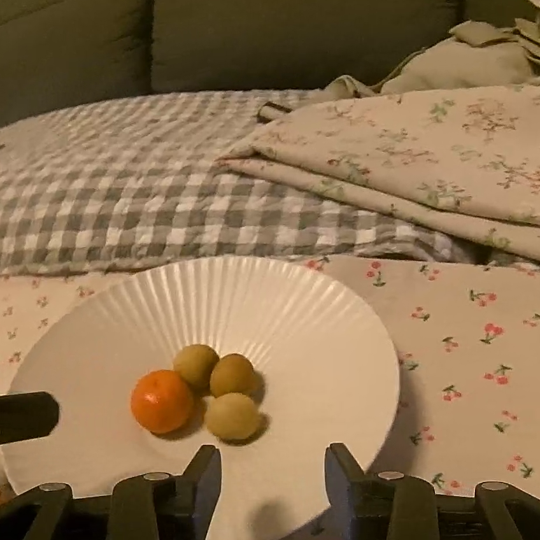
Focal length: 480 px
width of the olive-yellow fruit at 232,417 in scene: 29 mm
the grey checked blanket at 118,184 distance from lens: 421 mm
